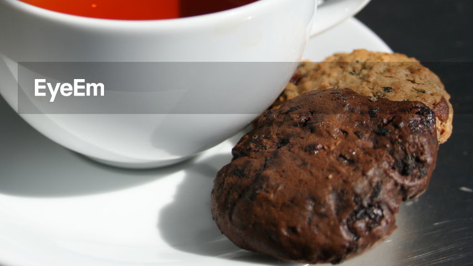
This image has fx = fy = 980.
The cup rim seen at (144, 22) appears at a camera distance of 24 cm.
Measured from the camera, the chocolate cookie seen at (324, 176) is 24 cm away.
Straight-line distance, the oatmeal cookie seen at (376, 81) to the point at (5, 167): 11 cm.
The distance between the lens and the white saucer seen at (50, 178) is 29 cm.
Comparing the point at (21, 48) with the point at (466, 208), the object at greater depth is the point at (466, 208).
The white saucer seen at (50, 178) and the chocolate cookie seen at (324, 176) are 8 cm apart.
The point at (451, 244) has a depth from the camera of 30 cm.
